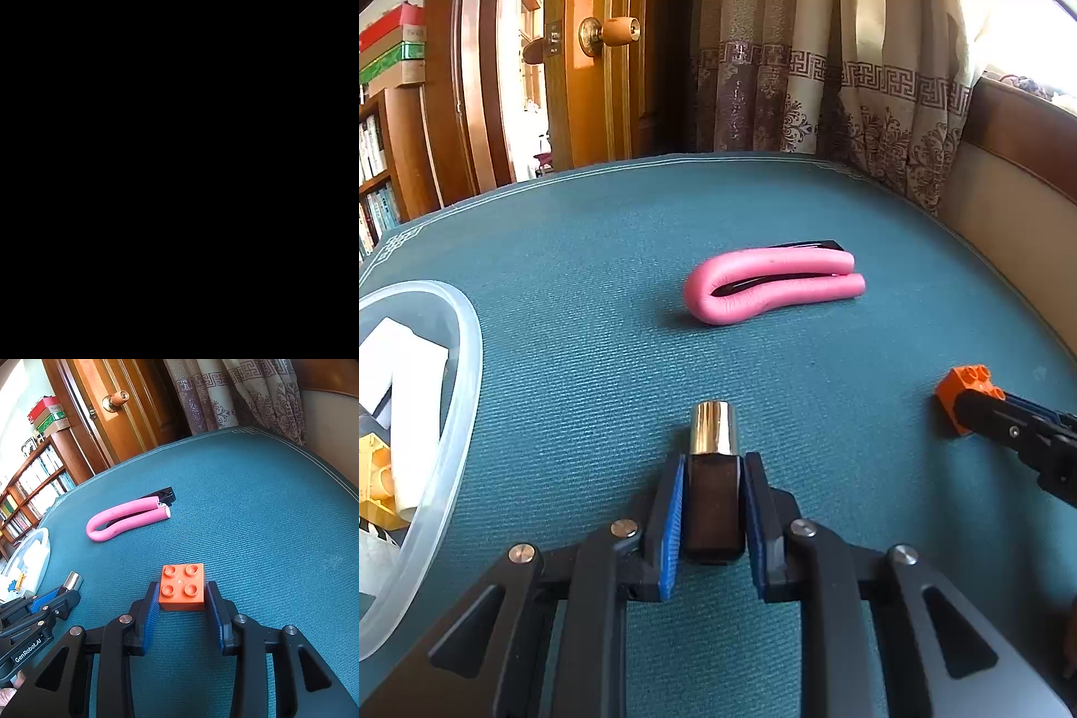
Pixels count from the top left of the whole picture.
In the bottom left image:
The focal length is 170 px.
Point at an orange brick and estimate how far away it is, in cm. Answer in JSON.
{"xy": [183, 587], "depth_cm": 11.4}
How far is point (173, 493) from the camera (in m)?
0.217
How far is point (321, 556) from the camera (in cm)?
10.6
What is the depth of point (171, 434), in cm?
68.4
